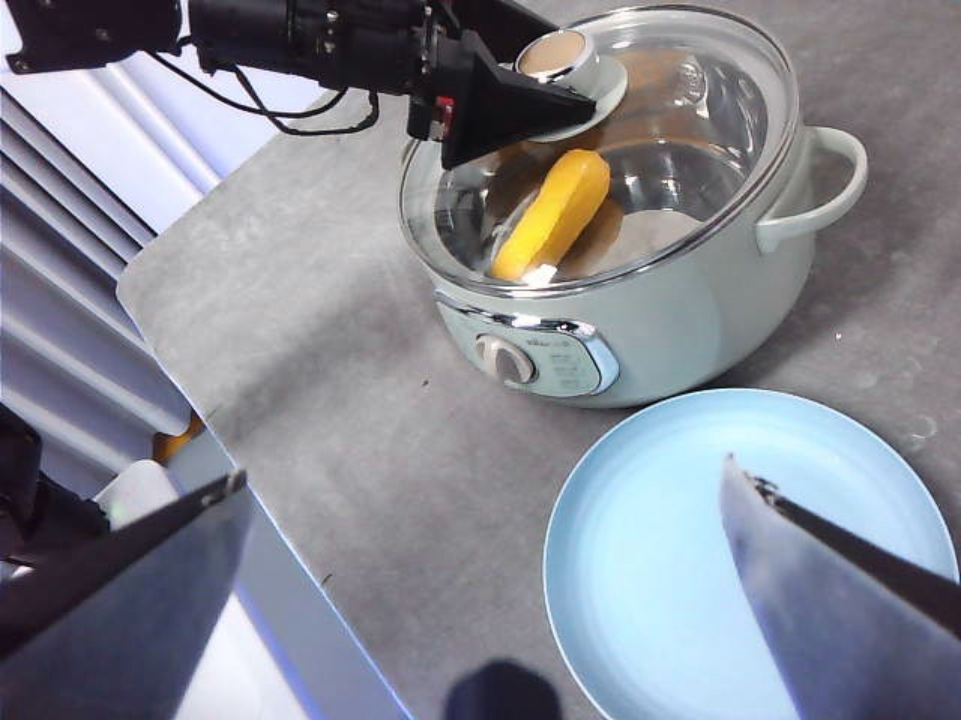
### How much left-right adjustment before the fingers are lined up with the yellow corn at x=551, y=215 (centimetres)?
Close to 4.1 centimetres to the right.

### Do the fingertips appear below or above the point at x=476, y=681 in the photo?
The fingertips appear above the point at x=476, y=681 in the photo.

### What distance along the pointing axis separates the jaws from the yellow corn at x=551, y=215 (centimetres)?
34.8 centimetres forward.

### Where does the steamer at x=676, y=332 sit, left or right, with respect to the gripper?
Right, I think.

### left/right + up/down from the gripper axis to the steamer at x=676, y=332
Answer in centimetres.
Move the gripper 10.0 centimetres to the right and 4.8 centimetres down.

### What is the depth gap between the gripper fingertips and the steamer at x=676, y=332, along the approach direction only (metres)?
Still 0.232 metres.

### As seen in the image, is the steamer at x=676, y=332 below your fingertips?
No.

